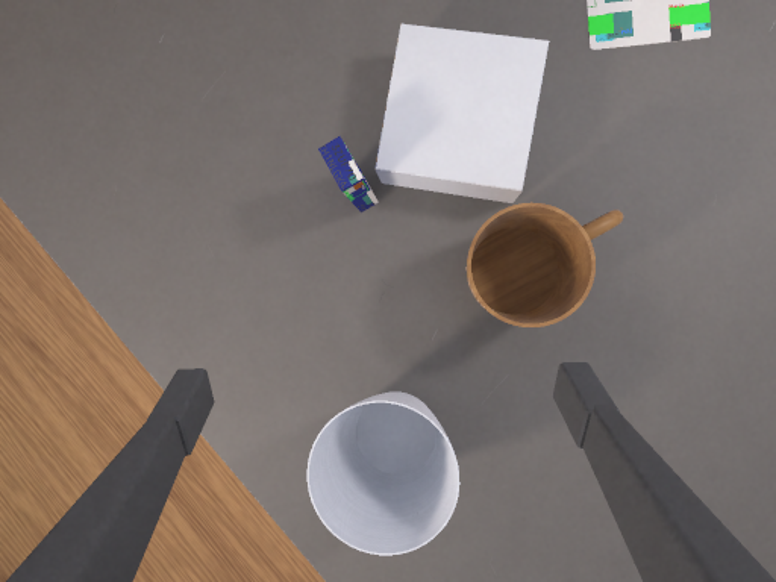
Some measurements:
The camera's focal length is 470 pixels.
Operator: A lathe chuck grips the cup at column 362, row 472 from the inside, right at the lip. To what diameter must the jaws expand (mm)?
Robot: 88 mm
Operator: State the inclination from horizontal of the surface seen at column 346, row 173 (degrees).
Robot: 0°
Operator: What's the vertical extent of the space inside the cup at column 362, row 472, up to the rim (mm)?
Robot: 90 mm
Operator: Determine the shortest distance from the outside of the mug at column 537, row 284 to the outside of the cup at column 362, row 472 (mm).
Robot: 72 mm
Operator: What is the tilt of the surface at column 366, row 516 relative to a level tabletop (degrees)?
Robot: 82°
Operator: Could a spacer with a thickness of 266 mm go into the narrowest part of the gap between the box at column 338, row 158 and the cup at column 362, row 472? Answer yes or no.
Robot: no
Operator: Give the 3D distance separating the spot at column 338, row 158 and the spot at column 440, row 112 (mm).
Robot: 84 mm
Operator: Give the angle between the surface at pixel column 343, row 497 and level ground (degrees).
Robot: 82°
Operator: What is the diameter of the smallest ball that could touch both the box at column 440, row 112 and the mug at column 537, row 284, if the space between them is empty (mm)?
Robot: 15 mm
